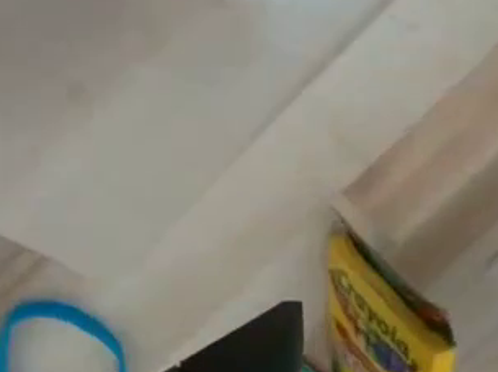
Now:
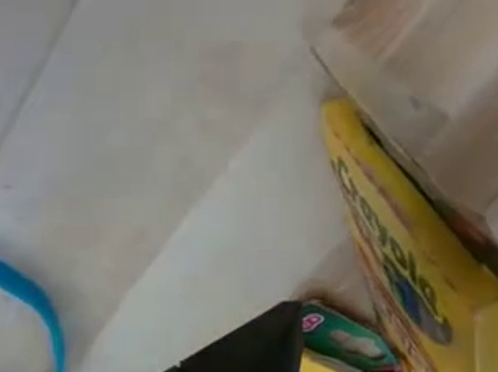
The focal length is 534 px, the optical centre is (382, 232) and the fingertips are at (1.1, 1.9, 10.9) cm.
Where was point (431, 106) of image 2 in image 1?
[387, 238]
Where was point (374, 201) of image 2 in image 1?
[368, 295]
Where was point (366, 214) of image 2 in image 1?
[358, 303]
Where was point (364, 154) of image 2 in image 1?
[357, 266]
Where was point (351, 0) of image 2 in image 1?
[354, 182]
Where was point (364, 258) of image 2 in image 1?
[341, 331]
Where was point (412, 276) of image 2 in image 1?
[391, 339]
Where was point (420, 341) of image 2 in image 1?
out of view
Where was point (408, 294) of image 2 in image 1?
[383, 350]
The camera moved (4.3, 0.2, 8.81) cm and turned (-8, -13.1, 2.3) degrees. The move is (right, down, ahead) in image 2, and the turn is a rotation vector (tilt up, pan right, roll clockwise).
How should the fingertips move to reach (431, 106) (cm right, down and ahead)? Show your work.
Same point in image 1: (387, 238)
Lens distortion: small
With the camera's turn undone = (387, 238) rotated by (8, 13.1, -2.3) degrees = (511, 159)
Shift in x = 511 − 431 = 80 px
Pixels from centre = 511 − 382 = 129 px
Depth = (focal length × move right − pixels from centre × move ahead) / shift = (534 × 4.3 − 129 × 8.81) / 80 = (2296.2 − 1136.49) / 80 = 1159.71 / 80 = 14.5 cm
Right of the camera = (x − centre x) × depth / focal length = (431 − 382) × 14.5 / 534 = 1.3 cm
Down from the camera = (y − centre y) × depth / focal length = (106 − 232) × 14.5 / 534 = -3.4 cm
From the fingertips = (right, down, depth) − fingertips = (1.3, -3.4, 14.5) − (1.1, 1.9, 10.9) = (0.2, -5.3, 3.6) cm
Would closing now pinch that exact spot? no
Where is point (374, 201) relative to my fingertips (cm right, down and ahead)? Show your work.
Same point in image 1: (368, 295)
Lens distortion: small
With the camera's turn undone = (368, 295) rotated by (8, 13.1, -2.3) degrees = (493, 218)
Shift in x = 493 − 374 = 119 px
Pixels from centre = 493 − 382 = 111 px
Depth = (focal length × move right − pixels from centre × move ahead) / shift = (534 × 4.3 − 111 × 8.81) / 119 = (2296.2 − 977.91) / 119 = 1318.29 / 119 = 11.1 cm
Right of the camera = (x − centre x) × depth / focal length = (374 − 382) × 11.1 / 534 = -0.2 cm
Down from the camera = (y − centre y) × depth / focal length = (201 − 232) × 11.1 / 534 = -0.6 cm
From the fingertips = (right, down, depth) − fingertips = (-0.2, -0.6, 11.1) − (1.1, 1.9, 10.9) = (-1.3, -2.5, 0.2) cm
Would closing now pinch that exact spot? no
